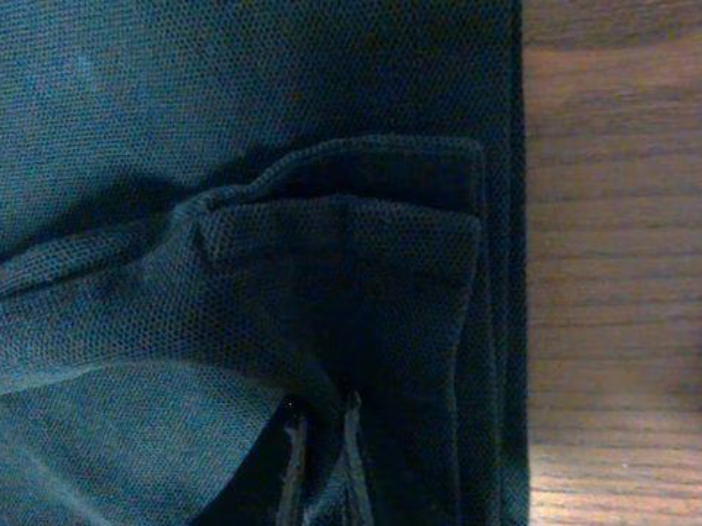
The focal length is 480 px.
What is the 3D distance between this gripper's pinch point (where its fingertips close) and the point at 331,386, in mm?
11

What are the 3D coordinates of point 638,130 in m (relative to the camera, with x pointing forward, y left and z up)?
(0.076, -0.045, 0.021)

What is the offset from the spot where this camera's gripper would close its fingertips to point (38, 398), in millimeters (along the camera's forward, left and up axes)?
(11, 67, 3)

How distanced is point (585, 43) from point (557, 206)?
0.025 metres

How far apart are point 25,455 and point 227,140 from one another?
0.310 ft

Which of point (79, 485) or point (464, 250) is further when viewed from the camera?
point (79, 485)

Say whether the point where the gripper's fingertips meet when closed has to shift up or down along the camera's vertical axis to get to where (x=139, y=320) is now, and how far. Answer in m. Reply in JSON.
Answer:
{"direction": "up", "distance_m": 0.023}

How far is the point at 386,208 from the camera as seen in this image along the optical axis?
3.21 inches

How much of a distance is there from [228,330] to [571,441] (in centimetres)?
6.8

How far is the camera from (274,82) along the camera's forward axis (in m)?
0.080

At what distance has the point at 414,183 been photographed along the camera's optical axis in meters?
0.081

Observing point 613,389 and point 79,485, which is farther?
point 79,485

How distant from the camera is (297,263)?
0.285ft

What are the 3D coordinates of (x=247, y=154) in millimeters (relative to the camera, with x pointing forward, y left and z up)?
(85, 19, 20)

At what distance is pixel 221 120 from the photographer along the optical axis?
83mm

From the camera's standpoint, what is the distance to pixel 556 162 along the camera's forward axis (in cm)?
7.9

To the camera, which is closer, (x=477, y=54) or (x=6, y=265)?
(x=477, y=54)

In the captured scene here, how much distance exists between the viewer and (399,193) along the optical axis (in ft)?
0.270

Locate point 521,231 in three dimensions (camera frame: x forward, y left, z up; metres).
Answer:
(0.082, -0.029, 0.005)

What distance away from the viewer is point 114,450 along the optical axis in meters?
0.106

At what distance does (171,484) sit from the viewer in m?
0.106

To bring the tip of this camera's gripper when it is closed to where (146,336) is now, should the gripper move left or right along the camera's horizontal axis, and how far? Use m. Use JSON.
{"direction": "left", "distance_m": 0.034}

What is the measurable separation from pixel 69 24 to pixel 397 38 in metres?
0.059

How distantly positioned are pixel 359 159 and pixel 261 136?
0.018 metres

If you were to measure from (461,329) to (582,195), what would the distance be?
1.18 inches
